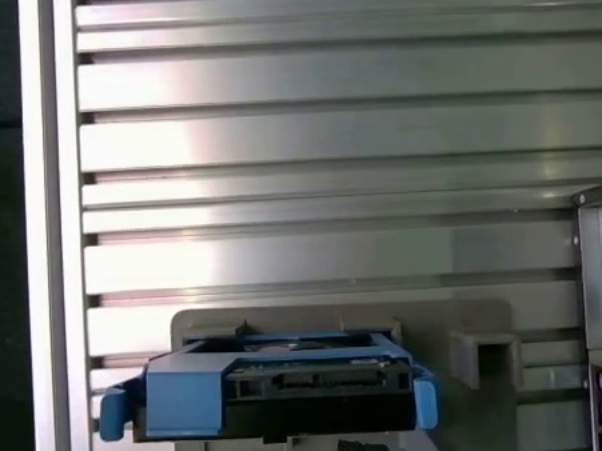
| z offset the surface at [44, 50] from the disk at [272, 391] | 17.9 cm |
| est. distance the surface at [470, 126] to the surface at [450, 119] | 1.4 cm |
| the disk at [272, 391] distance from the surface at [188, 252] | 17.8 cm |
